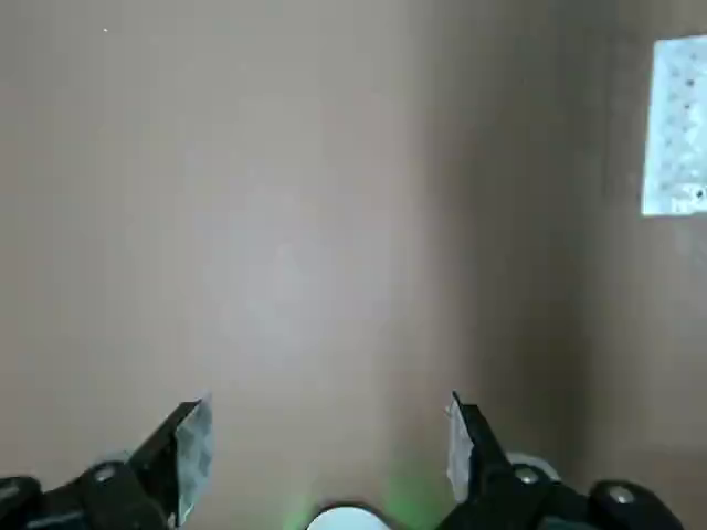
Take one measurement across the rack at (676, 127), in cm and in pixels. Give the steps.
Physical size ≈ 22.3 cm
Opposite edges: (673, 39), (673, 215)
Apparent size = 215 − 39 = 176 px
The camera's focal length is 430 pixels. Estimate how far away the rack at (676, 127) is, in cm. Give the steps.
Depth = focal length × physical size / apparent size = 430 × 22.3 / 176 = 54.5 cm
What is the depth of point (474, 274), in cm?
60.8
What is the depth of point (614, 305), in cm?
61.4
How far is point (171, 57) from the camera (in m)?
0.551
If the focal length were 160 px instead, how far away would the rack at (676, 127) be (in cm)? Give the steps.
Depth = focal length × physical size / apparent size = 160 × 22.3 / 176 = 20.3 cm
